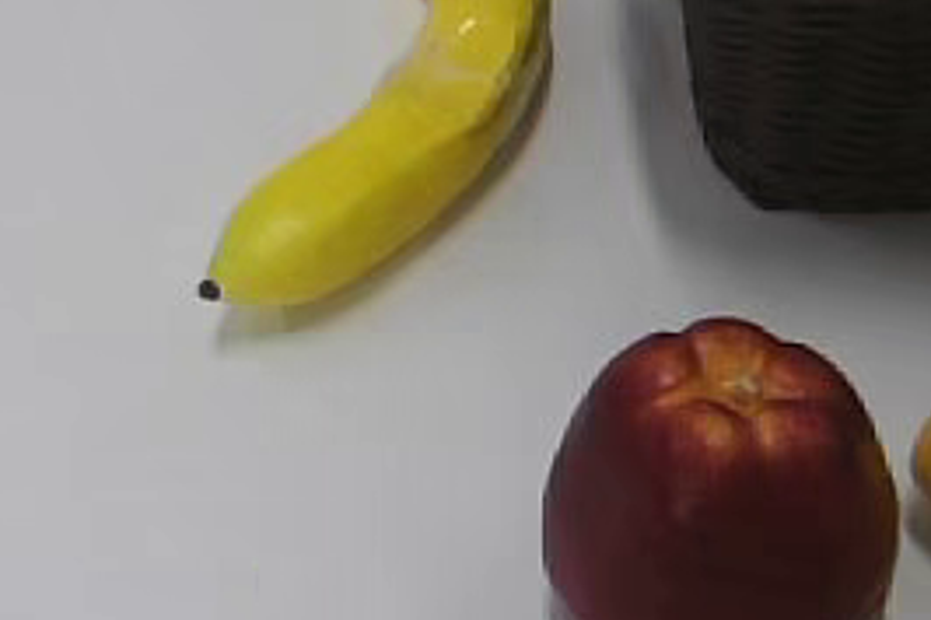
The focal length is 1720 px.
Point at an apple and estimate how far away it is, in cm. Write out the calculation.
Pixel: (722, 523)
Endpoints: (558, 455), (887, 595)
Apparent size = sqrt((887 - 558)**2 + (595 - 455)**2) = 358 px
Real size ~ 6.8 cm
Depth = focal length * real size / apparent size = 1720 * 6.8 / 358 = 32.7 cm
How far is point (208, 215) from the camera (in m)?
0.467
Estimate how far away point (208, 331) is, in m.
0.441
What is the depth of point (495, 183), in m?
0.468
